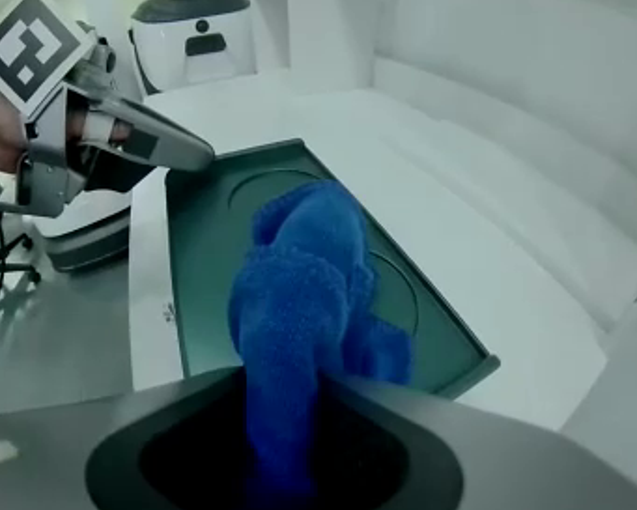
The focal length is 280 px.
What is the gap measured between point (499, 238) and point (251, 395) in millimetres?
315

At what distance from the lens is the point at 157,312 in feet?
0.70

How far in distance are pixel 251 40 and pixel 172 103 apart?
0.65m

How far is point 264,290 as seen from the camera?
0.314ft

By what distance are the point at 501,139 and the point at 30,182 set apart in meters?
0.62

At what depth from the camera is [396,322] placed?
151mm

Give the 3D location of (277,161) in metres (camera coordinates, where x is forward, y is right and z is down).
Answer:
(0.252, -0.038, -0.087)

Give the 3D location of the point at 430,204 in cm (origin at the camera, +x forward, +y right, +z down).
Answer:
(33.3, 13.7, -6.0)

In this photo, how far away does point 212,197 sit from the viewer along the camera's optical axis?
0.21 metres

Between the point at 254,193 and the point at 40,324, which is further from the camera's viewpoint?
the point at 40,324

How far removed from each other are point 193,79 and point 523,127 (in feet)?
3.75

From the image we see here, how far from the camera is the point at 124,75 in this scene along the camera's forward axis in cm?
111.5

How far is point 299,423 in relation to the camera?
0.278ft

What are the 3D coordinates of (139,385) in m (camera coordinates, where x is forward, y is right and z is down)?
(0.168, -0.123, 0.096)

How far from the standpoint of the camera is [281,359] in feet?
0.28

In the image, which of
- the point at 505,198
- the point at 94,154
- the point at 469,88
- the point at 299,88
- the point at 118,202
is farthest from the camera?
the point at 118,202

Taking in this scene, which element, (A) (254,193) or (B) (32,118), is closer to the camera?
(B) (32,118)

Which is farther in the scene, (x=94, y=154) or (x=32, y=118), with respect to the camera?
(x=94, y=154)

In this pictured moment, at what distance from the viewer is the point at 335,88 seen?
0.63 metres

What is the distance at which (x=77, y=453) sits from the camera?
0.04 meters

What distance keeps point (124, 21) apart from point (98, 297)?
142.3 cm

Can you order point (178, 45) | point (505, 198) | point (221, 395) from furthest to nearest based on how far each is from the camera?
point (178, 45) → point (505, 198) → point (221, 395)

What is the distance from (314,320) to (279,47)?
0.89 metres
